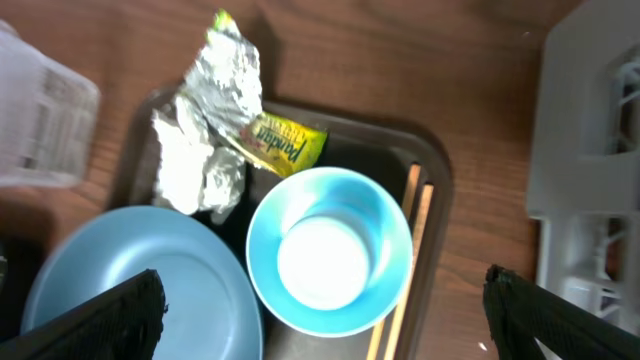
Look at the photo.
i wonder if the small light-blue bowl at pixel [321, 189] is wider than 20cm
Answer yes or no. No.
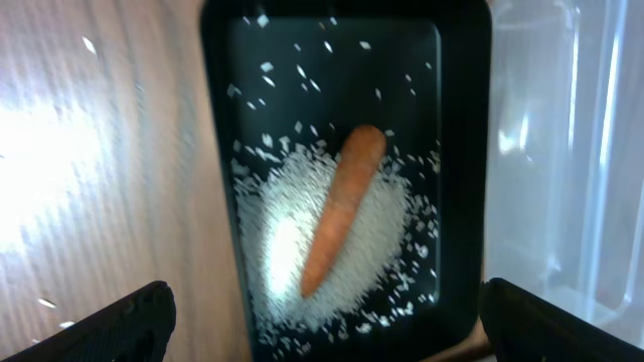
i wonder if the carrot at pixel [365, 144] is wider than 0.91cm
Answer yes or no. Yes.
